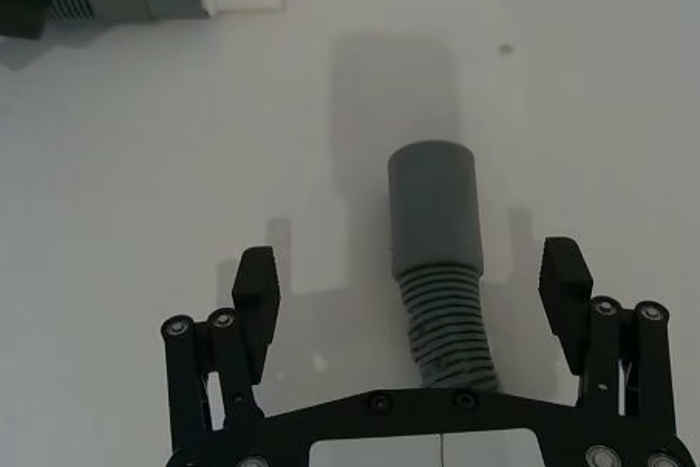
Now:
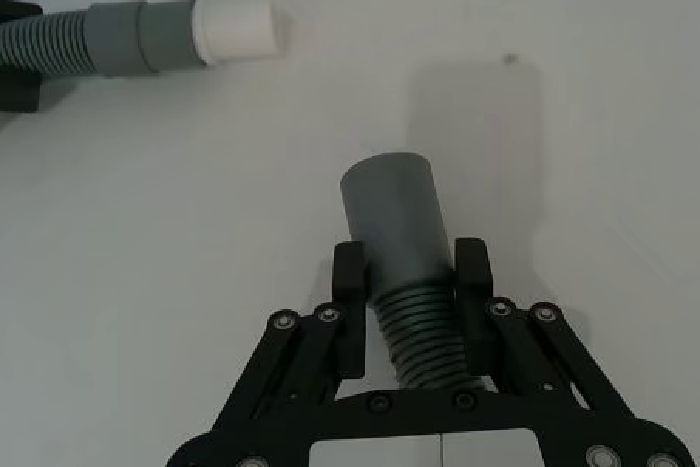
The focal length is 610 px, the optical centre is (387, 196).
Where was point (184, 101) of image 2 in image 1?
[181, 52]
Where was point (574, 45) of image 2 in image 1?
[565, 43]
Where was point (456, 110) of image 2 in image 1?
[453, 92]
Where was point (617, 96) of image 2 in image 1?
[601, 95]
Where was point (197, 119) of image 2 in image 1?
[193, 72]
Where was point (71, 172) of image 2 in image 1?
[56, 111]
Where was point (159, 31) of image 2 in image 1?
out of view
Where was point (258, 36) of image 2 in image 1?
out of view
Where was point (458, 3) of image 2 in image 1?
out of view
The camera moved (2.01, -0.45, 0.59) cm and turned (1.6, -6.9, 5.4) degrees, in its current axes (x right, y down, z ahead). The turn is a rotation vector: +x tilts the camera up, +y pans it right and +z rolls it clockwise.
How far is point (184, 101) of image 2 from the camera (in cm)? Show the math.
Same point in image 1: (181, 52)
Lens distortion: small
Without the rotation = (181, 52) rotated by (-1.6, 6.9, -5.4) degrees = (250, 90)
Disparity in x = 250 - 184 = 66 px
Pixels from centre = 250 - 387 = -137 px
Depth = (focal length * move right - pixels from centre * move ahead) / disparity = (610 * 2.01 - (-137) * 0.59) / 66 = (1226.1 - (-80.83)) / 66 = 1306.93 / 66 = 19.8 cm
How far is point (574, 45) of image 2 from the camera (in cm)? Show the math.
Same point in image 1: (565, 43)
Lens distortion: small
Without the rotation = (565, 43) rotated by (-1.6, 6.9, -5.4) degrees = (631, 35)
Disparity in x = 631 - 574 = 57 px
Pixels from centre = 631 - 387 = 244 px
Depth = (focal length * move right - pixels from centre * move ahead) / disparity = (610 * 2.01 - 244 * 0.59) / 57 = (1226.1 - 143.96) / 57 = 1082.14 / 57 = 19.0 cm
